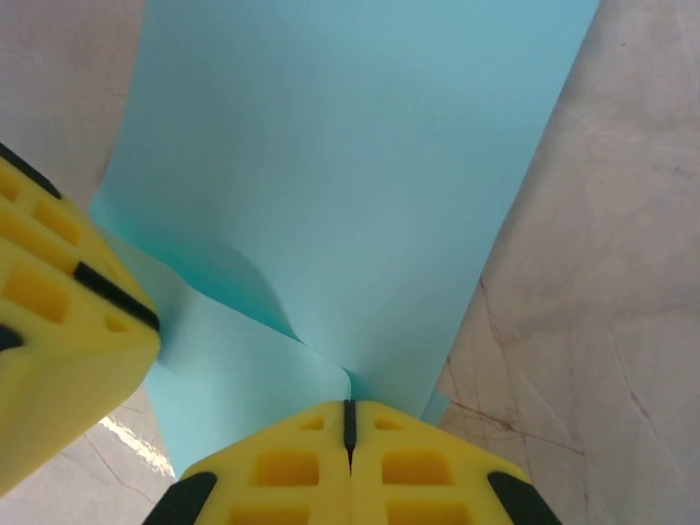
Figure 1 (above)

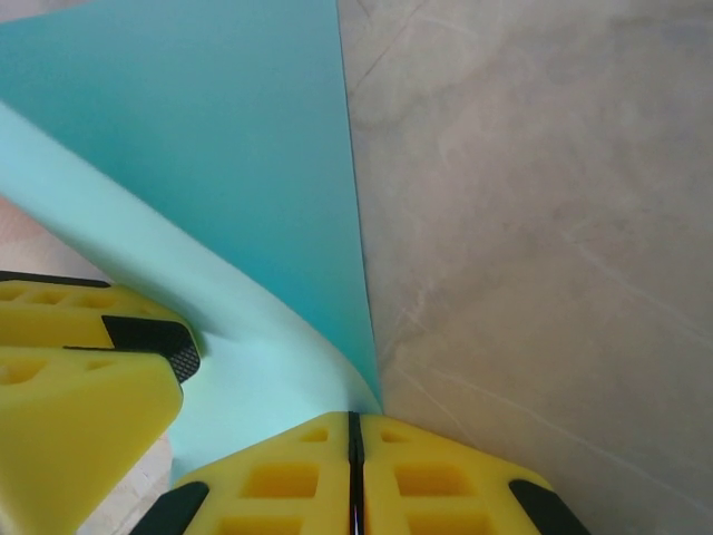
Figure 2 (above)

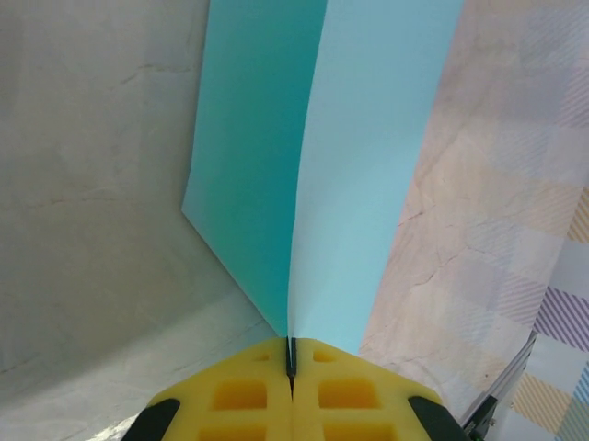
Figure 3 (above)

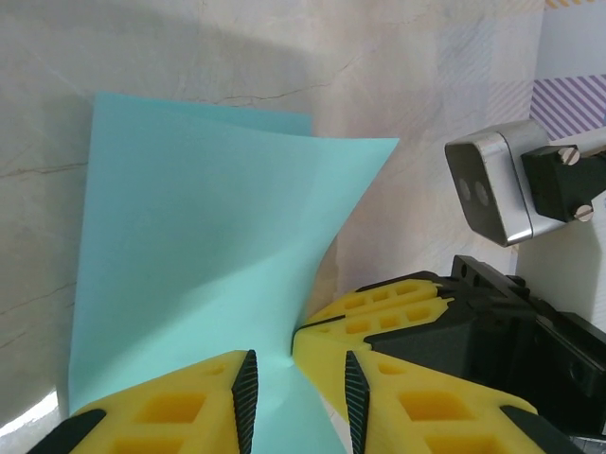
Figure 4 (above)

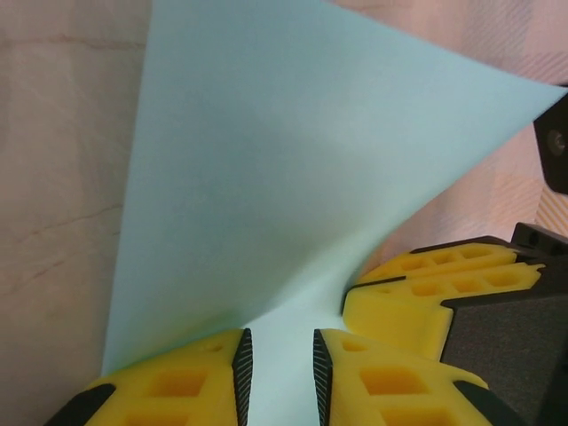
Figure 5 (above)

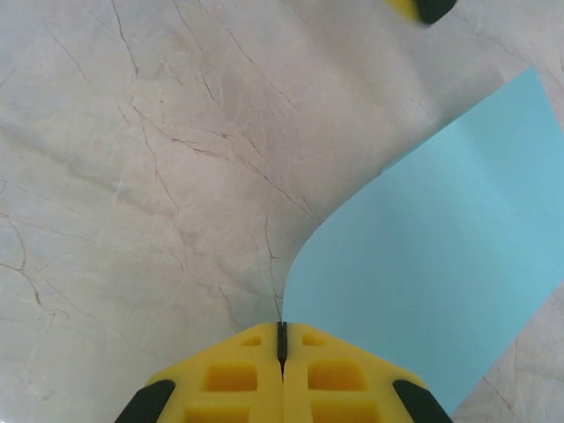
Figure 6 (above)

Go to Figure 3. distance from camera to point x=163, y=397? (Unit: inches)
2.4 inches
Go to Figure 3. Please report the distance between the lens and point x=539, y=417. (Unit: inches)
25.8 inches
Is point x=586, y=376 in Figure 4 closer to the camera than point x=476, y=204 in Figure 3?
yes
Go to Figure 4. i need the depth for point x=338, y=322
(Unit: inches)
6.0 inches
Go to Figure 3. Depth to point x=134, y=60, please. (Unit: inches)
2.8 inches
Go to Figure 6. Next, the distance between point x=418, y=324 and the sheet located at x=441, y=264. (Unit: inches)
1.1 inches
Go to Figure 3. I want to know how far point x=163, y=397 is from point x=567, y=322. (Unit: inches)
29.5 inches
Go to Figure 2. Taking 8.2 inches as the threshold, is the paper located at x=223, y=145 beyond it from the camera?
no
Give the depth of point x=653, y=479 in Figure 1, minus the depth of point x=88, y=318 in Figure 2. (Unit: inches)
-1.4 inches
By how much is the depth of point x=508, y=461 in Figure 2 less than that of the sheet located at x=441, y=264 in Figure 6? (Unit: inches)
3.0 inches
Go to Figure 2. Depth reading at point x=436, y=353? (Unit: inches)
2.9 inches
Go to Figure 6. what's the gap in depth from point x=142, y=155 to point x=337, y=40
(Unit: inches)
1.5 inches
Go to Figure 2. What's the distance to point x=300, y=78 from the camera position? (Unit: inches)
2.7 inches
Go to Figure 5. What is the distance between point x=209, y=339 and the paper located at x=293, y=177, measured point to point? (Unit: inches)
1.7 inches
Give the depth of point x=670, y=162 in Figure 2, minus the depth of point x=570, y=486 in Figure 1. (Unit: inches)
-1.4 inches
